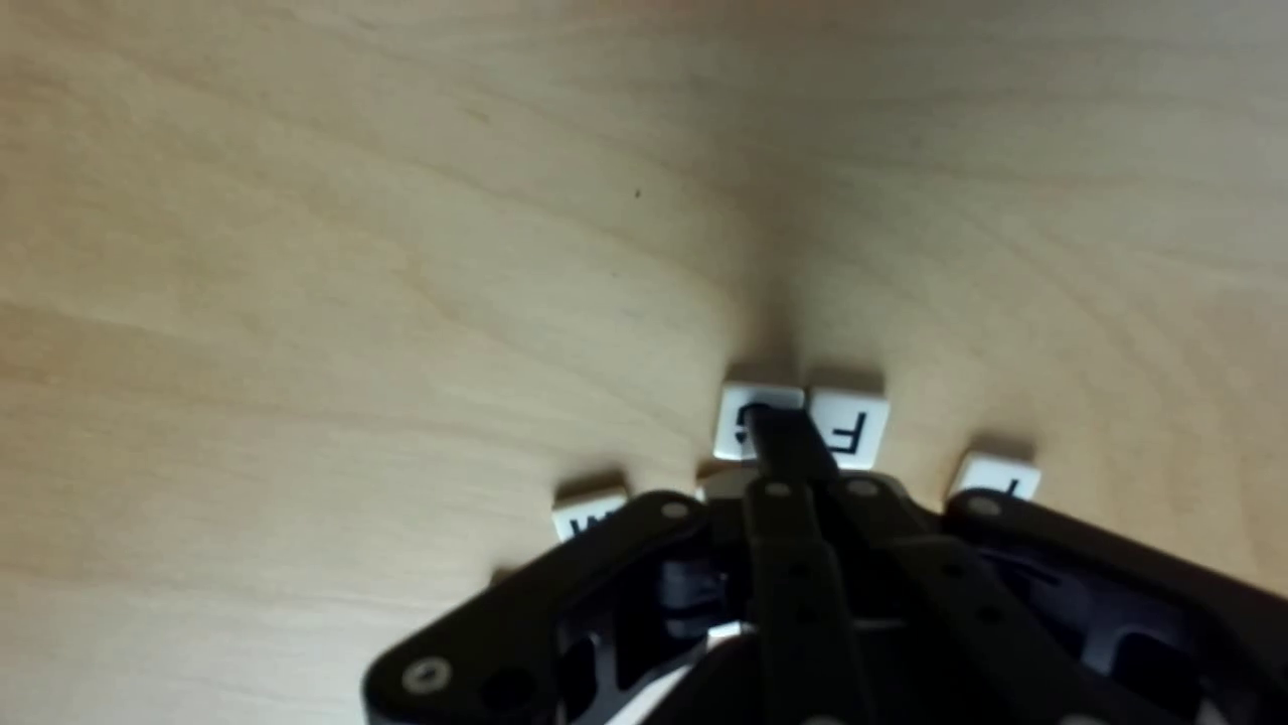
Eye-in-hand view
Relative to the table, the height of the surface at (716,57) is 0 cm.
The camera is 16 cm above the table.
